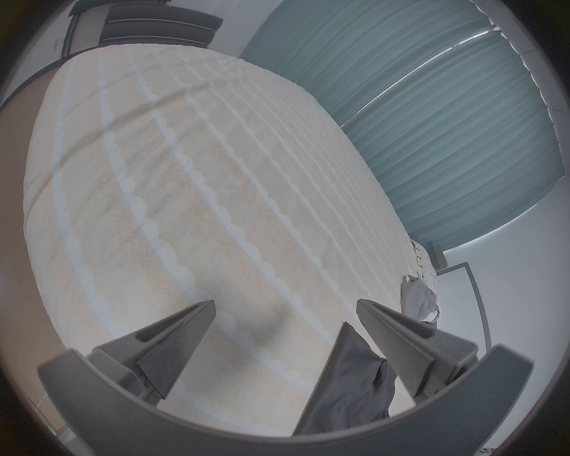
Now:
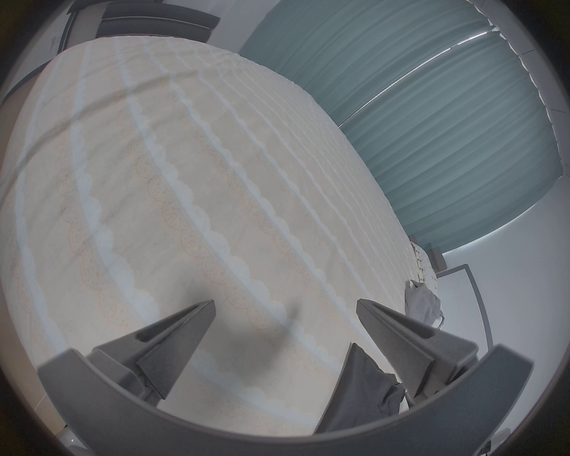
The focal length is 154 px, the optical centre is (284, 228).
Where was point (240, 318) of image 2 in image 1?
[253, 290]
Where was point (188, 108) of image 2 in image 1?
[205, 121]
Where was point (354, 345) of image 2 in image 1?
[345, 323]
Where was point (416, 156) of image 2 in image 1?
[417, 156]
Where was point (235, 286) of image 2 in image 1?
[250, 265]
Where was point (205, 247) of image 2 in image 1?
[228, 235]
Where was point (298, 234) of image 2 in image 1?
[299, 228]
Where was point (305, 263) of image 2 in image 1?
[304, 251]
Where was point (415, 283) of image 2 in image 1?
[411, 278]
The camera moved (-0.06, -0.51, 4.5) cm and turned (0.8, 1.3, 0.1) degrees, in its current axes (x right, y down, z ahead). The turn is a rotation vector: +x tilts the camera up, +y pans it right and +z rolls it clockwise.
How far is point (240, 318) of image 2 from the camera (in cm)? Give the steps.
Match in image 1: (253, 290)
Lens distortion: too large to triangulate
Depth by eye ≈ 11.4 cm
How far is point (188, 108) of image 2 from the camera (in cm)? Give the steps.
Match in image 1: (205, 121)
Lens distortion: too large to triangulate
Depth by eye ≈ 15.9 cm
